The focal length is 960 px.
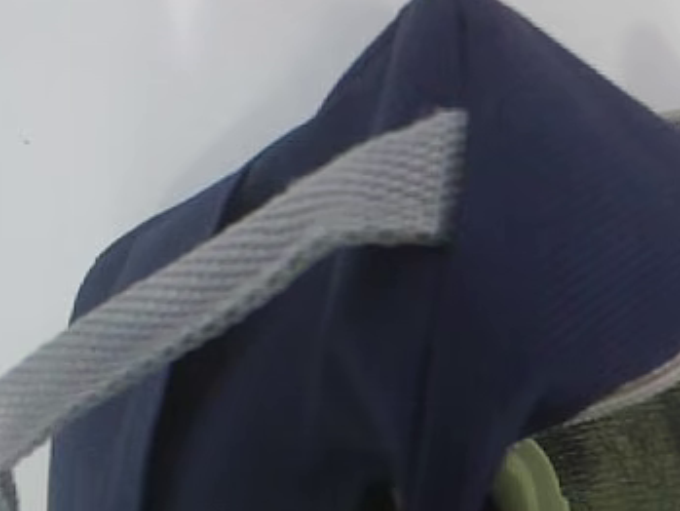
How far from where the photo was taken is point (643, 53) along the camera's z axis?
452 mm

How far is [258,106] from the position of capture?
15.67 inches

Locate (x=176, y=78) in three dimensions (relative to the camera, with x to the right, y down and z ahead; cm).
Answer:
(-6.5, -7.1, 39.6)

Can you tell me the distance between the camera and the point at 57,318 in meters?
0.349

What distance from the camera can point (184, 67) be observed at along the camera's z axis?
0.398m

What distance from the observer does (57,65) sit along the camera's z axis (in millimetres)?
388

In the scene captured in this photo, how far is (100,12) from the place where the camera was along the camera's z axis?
1.314 ft

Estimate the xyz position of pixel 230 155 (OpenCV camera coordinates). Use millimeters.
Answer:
(-43, -40, 387)

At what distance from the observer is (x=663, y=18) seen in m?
0.462

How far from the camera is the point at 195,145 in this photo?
38.6cm

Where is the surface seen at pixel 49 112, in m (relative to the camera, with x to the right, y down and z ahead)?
(-0.110, -0.054, 0.379)

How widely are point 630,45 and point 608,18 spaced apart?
0.055ft

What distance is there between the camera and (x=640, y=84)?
1.461 ft
